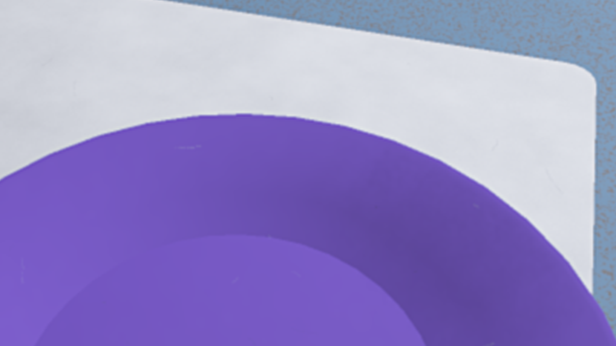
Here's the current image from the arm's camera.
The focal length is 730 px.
The camera sees the plate at 230,323 at a depth of 23.4 cm.
The segment joining the plate at 230,323 and point 247,37 has a length of 18.0 cm.
Subtracting the depth of point 77,302 from that of point 247,37 gives 13.3 cm.
The estimated depth of point 328,141 from the camera is 27.9 cm.
Point 587,78 lies at a distance from point 77,302 of about 24.9 cm.
The estimated depth of point 0,140 from the camera is 30.6 cm.
